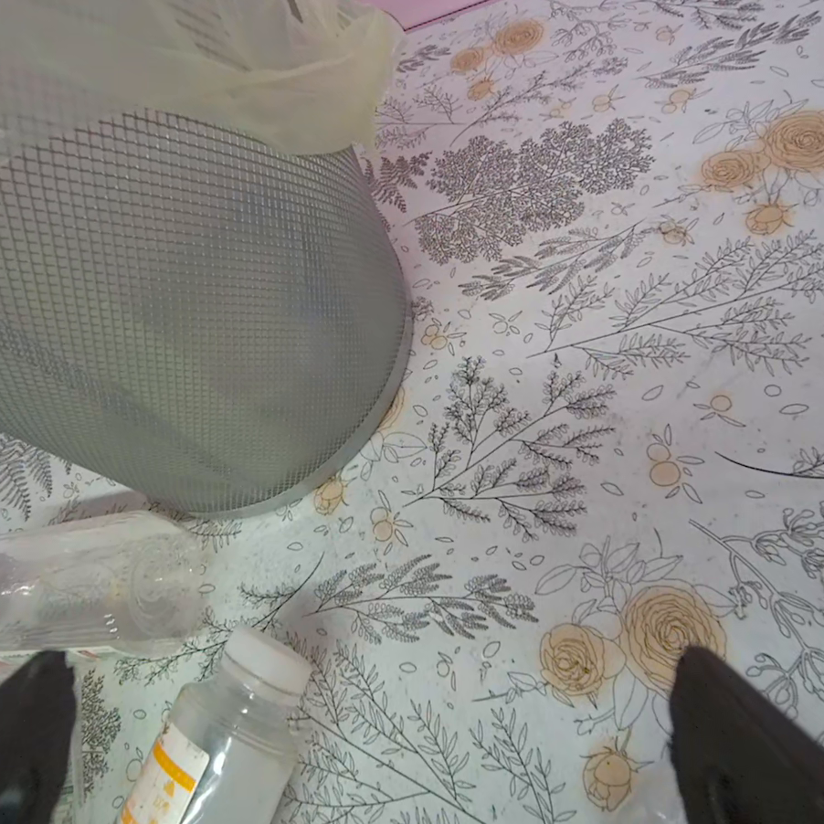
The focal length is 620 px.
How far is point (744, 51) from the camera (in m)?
0.40
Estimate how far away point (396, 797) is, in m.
0.26
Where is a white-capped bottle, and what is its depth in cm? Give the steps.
Location: (196, 813)
Opposite edges: (148, 754), (272, 817)
Apparent size = √((272 − 148)² + (817 − 754)²) = 139 px
Actual size ≈ 5.7 cm
Distance = focal length × actual size / apparent size = 620 × 5.7 / 139 = 25.4 cm
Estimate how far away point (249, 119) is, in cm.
20.5
